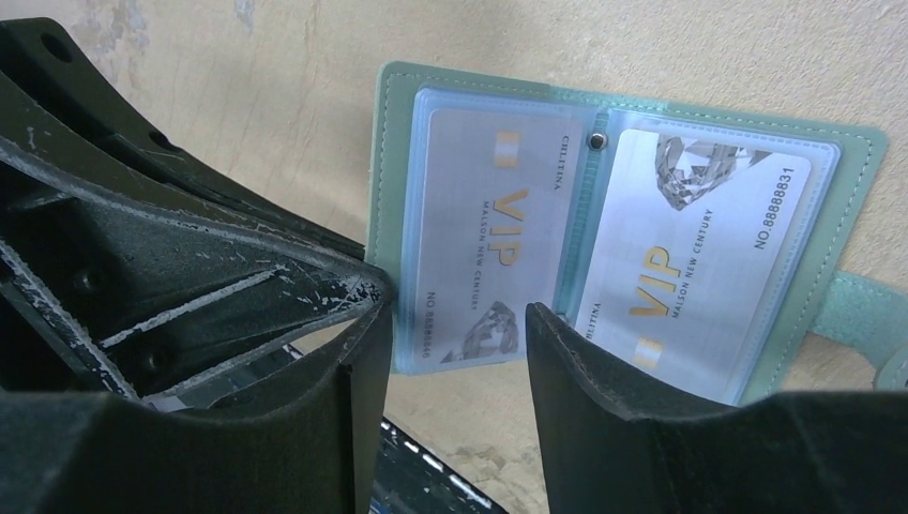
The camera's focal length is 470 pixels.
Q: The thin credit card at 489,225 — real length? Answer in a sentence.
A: It comes to about 3.4 inches.
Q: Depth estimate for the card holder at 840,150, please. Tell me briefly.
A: Looks like 5.0 inches.
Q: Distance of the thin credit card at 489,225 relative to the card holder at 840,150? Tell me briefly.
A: Looks like 3.9 inches.
